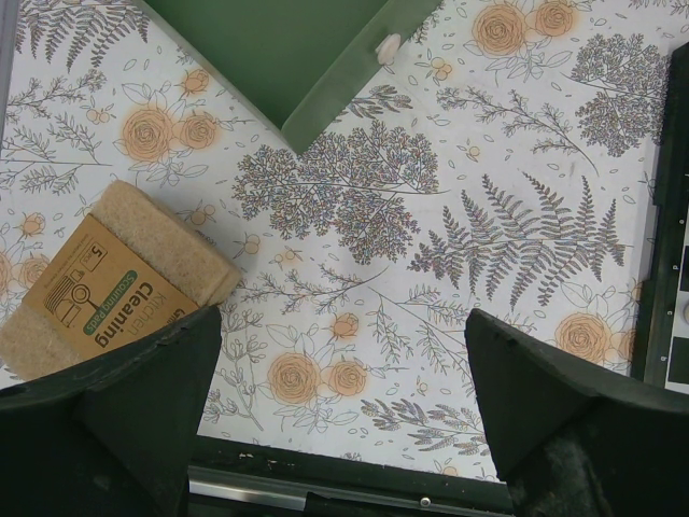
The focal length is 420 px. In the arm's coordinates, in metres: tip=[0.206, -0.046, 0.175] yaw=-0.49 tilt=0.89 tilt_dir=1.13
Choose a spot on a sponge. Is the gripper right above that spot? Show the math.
Sponge: at (34, 350)
Going straight down, the gripper lands at: (354, 294)
Error right in the image ≈ -0.207 m
Error up in the image ≈ -0.038 m
Image right, in the arm's axes = (cos(yaw), sin(yaw)) = (cos(-0.49), sin(-0.49)) = (0.882, -0.471)
Image up, in the arm's axes = (-sin(yaw), cos(yaw)) = (0.471, 0.882)
Move = error right × image right + error up × image up = -0.207 × (0.882, -0.471) + (-0.038) × (0.471, 0.882) = (-0.200, 0.064) m
Target = tip + move = (0.206, -0.046) + (-0.200, 0.064) = (0.006, 0.018) m
Distance to move = √((-0.200)² + 0.064²) = 0.210 m
Lined up (within 0.02 m)? 0.210 ≥ 0.02, so no
